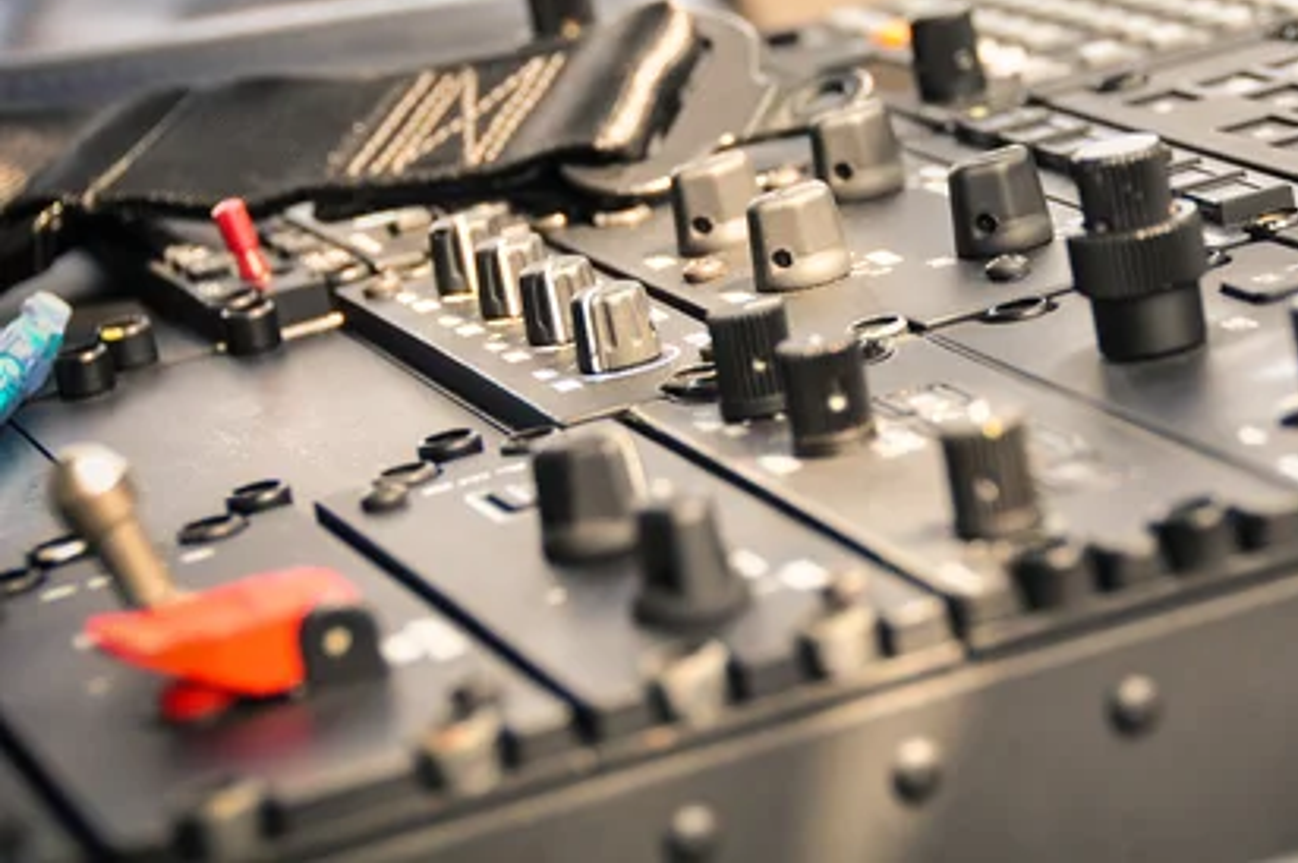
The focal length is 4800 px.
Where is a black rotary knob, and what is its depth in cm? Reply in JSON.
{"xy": [1138, 253], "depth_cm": 83.2}
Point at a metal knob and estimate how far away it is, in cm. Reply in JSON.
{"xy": [111, 521], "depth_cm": 78.0}
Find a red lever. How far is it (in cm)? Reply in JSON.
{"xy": [225, 637], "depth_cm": 74.4}
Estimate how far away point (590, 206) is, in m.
1.028
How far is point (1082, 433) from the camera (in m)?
0.801
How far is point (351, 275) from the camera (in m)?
1.006
